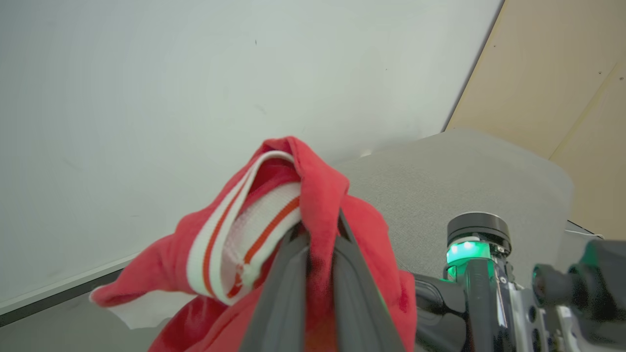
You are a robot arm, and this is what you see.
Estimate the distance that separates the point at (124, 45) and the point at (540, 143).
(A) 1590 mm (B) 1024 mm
A
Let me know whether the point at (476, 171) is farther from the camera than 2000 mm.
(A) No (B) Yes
A
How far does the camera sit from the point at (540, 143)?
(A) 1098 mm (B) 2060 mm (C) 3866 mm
A
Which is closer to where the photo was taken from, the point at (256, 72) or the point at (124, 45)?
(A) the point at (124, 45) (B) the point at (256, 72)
A
